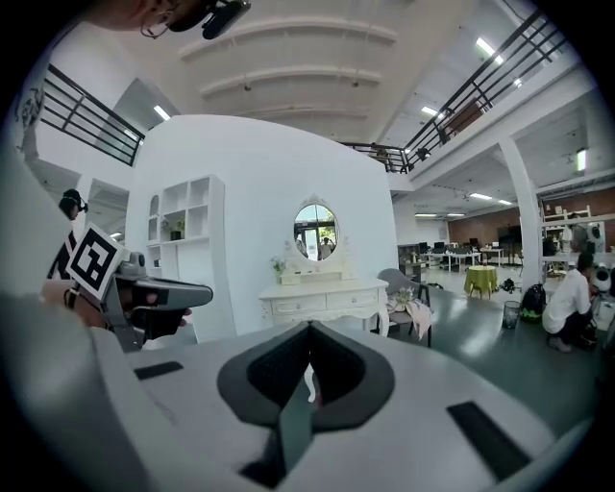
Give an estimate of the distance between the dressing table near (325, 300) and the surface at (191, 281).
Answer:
Approximately 157.9 cm.
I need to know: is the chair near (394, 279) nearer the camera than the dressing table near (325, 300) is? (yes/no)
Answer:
no
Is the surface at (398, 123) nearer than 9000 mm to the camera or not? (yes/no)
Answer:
yes
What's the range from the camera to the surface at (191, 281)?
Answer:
Somewhere near 145.1 cm.
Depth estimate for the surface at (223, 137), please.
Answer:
Around 151.7 cm.
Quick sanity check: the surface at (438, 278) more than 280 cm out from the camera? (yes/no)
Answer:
yes
